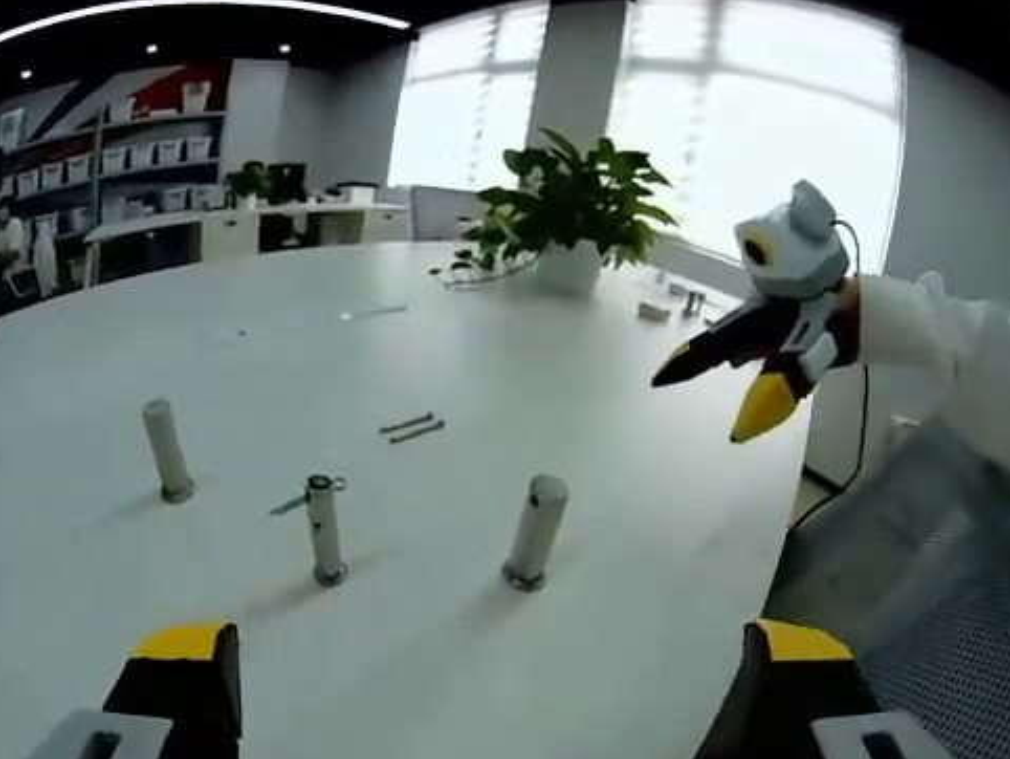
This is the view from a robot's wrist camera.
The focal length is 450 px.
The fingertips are 8.0 cm off the work surface.
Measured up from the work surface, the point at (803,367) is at 14.1 cm.
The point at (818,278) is 19.7 cm above the work surface.
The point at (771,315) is 15.5 cm above the work surface.
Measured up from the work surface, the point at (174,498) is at 0.0 cm.
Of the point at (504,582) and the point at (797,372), the point at (797,372) is higher.
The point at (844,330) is 17.0 cm above the work surface.
